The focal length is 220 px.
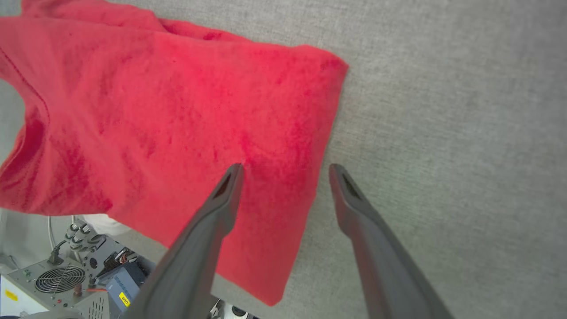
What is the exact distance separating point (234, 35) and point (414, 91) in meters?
0.112

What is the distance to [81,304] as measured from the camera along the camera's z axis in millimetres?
571

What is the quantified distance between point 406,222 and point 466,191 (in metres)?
0.036

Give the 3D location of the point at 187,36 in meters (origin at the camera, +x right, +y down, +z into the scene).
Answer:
(-0.062, -0.078, 0.140)

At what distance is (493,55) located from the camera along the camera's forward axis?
11.1 cm

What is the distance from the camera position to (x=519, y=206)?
0.367ft

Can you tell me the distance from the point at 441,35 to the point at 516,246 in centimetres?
12.5

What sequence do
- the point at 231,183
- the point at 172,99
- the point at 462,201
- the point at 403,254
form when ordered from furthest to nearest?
1. the point at 172,99
2. the point at 462,201
3. the point at 231,183
4. the point at 403,254

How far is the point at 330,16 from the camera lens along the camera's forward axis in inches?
5.05

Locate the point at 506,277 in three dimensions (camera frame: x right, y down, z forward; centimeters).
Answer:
(12.9, 6.9, 11.7)

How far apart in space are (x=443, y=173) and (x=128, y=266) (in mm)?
580

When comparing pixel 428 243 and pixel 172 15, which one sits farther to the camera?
pixel 172 15

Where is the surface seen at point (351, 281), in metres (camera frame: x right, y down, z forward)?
(0.044, 0.080, 0.139)

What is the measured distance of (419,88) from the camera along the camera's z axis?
11.9 centimetres

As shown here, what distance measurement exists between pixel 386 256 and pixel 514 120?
11.4 centimetres

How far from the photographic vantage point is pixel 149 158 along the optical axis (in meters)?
0.147

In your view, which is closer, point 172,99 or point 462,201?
point 462,201

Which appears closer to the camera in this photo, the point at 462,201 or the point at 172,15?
the point at 462,201

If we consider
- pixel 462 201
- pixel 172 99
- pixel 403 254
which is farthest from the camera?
pixel 172 99

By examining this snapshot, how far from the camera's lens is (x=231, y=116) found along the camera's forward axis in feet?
0.449

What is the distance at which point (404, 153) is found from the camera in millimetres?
123

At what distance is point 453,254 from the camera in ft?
0.400
